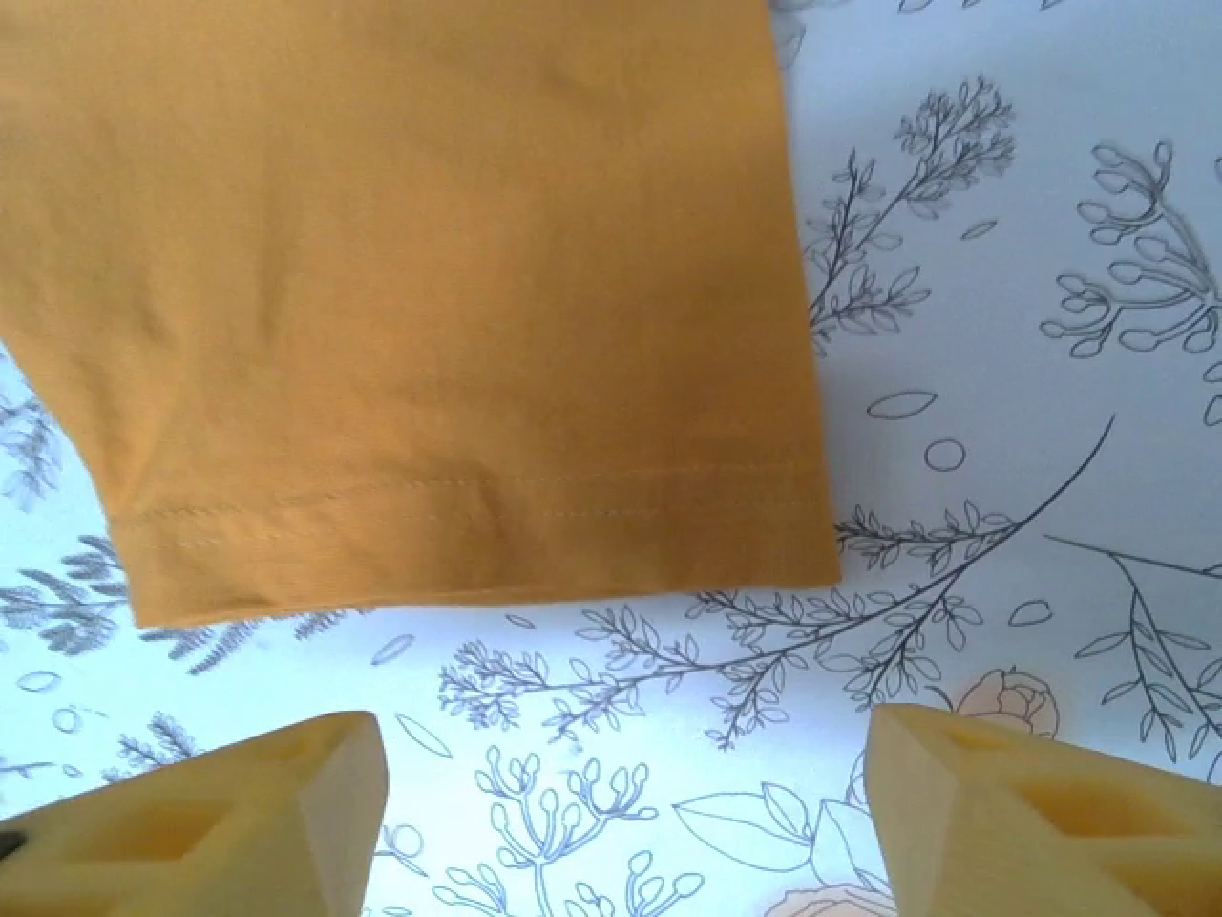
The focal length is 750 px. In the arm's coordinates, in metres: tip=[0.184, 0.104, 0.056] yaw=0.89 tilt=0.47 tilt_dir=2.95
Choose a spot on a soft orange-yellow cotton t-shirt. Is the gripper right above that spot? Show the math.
Soft orange-yellow cotton t-shirt: at (405, 300)
Spot straight below the gripper: (681, 643)
Offset right in the image ≈ -0.054 m
Offset up in the image ≈ 0.066 m
Image right, in the arm's axes = (cos(yaw), sin(yaw)) = (cos(0.89), sin(0.89)) = (0.629, 0.777)
Image up, in the arm's axes = (-sin(yaw), cos(yaw)) = (-0.777, 0.629)
Move = offset right × image right + offset up × image up = -0.054 × (0.629, 0.777) + 0.066 × (-0.777, 0.629) = (-0.085, 0.000) m
Target = tip + move = (0.184, 0.104) + (-0.085, 0.000) = (0.099, 0.104) m
Distance to move = √((-0.085)² + 0.000²) = 0.085 m
Lined up (within 0.02 m)? 0.085 ≥ 0.02, so no
